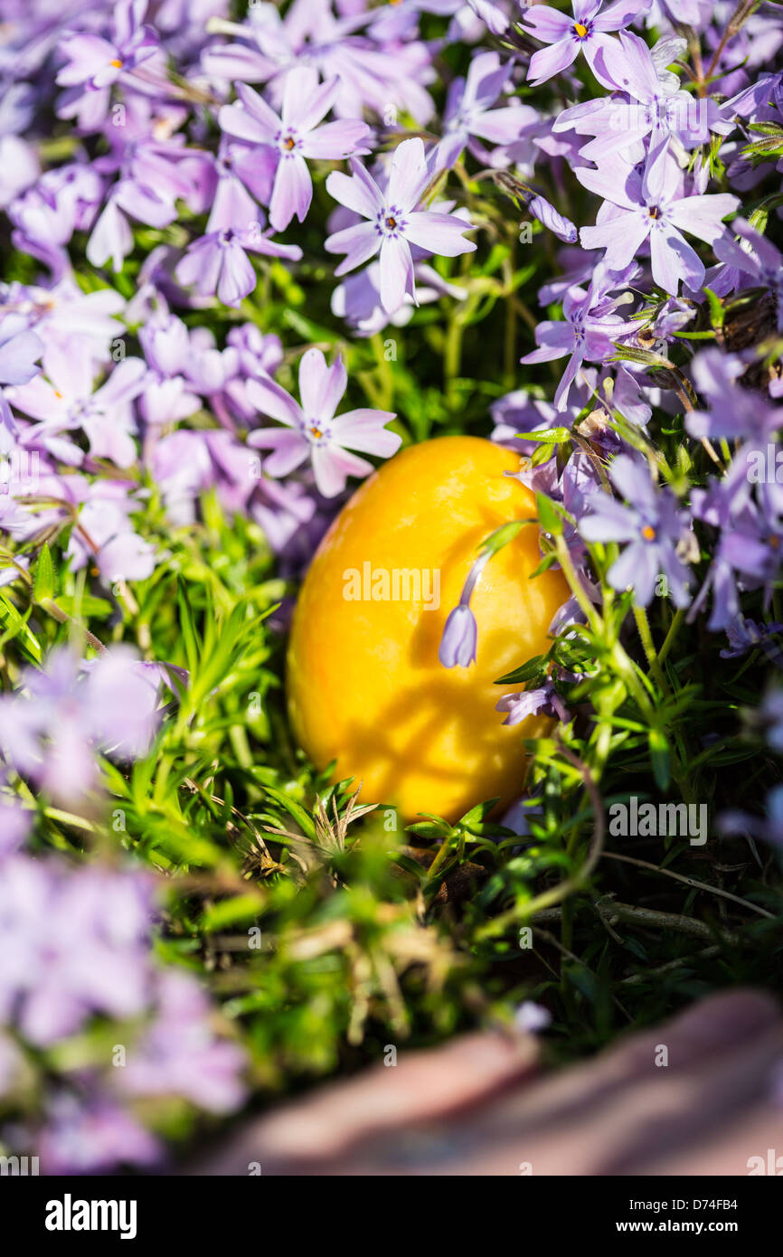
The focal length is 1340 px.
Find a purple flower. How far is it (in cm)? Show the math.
Pixel: (393, 222)
Edges: (395, 150), (399, 308)
Size in pixels = sqrt((399 - 395)**2 + (308 - 150)**2) = 158 px
Real size ~ 2.2 cm
Depth = focal length * real size / size in pixels = 1340 * 2.2 / 158 = 18.7 cm
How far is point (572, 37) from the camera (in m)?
0.181
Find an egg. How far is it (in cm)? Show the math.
Pixel: (401, 632)
Edges: (397, 809), (450, 437)
Size in pixels = sqrt((450 - 397)**2 + (809 - 437)**2) = 376 px
Real size ~ 5.5 cm
Depth = focal length * real size / size in pixels = 1340 * 5.5 / 376 = 19.6 cm
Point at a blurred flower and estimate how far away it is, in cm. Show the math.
Pixel: (654, 218)
Edges: (580, 168), (704, 269)
Size in pixels = sqrt((704 - 580)**2 + (269 - 168)**2) = 160 px
Real size ~ 2.2 cm
Depth = focal length * real size / size in pixels = 1340 * 2.2 / 160 = 18.4 cm
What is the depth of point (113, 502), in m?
0.209
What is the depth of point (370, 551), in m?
0.196
